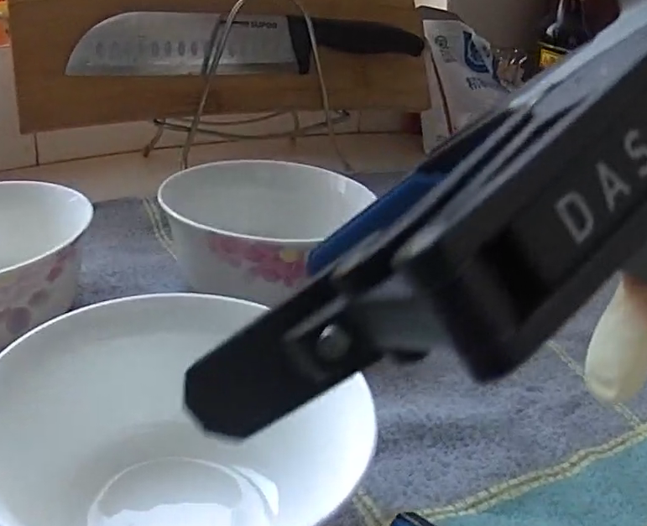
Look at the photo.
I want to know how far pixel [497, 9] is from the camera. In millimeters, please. 698 mm
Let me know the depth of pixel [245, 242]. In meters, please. 0.267 m
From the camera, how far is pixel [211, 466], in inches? 7.6 in
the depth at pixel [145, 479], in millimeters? 185 mm
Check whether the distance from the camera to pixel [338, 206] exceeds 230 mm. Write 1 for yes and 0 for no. 1
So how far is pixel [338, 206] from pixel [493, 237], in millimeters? 260 mm
